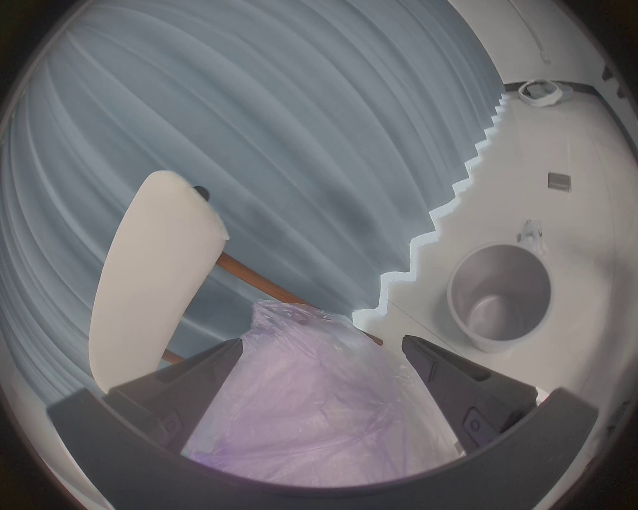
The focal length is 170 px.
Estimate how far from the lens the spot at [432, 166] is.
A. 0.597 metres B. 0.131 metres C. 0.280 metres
A. 0.597 metres

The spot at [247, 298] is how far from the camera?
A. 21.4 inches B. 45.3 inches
A. 21.4 inches

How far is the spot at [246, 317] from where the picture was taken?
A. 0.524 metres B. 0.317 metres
A. 0.524 metres

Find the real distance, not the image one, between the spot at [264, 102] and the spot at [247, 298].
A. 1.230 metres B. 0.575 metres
B. 0.575 metres

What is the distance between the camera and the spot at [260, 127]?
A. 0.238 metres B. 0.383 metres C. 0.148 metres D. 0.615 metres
B. 0.383 metres

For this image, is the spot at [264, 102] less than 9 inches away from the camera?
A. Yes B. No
B. No

